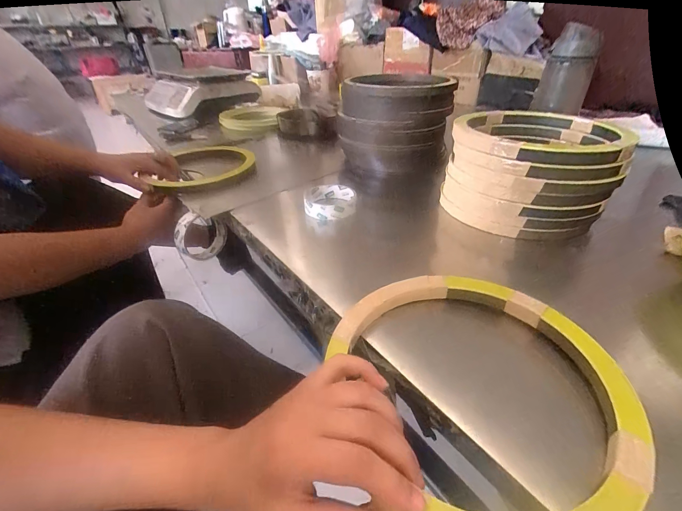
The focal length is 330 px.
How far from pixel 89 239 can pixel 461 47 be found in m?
1.19

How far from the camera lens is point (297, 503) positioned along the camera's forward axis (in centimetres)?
18.5

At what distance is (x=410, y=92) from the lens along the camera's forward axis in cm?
56.8

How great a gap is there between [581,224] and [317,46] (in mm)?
1509

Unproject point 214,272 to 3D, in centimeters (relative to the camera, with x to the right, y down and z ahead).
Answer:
(-61.3, 8.1, 157.3)

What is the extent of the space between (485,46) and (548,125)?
715 mm

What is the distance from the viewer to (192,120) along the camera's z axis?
1039 mm

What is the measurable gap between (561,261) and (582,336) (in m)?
0.22

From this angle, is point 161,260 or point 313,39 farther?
point 161,260

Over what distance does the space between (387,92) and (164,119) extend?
94.6cm

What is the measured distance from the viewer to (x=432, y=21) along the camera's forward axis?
121.3 cm

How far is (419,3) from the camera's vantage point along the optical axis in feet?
4.33

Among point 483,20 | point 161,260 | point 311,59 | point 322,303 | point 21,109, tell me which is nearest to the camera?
point 322,303

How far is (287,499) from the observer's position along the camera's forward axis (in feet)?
0.61

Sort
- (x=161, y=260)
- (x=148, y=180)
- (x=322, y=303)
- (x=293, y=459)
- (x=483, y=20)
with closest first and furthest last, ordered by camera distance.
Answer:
(x=293, y=459) < (x=322, y=303) < (x=148, y=180) < (x=483, y=20) < (x=161, y=260)

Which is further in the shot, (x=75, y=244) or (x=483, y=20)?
(x=483, y=20)

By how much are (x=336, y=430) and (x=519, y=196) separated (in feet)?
1.20

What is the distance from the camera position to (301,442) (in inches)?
7.58

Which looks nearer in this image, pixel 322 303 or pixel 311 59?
pixel 322 303

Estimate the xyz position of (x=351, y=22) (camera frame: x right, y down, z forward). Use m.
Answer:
(0.040, -0.929, 1.299)

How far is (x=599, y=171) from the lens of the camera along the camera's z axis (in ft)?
1.28

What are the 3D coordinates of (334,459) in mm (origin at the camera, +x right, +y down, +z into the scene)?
(-3, 118, 187)

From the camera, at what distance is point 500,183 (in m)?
0.42
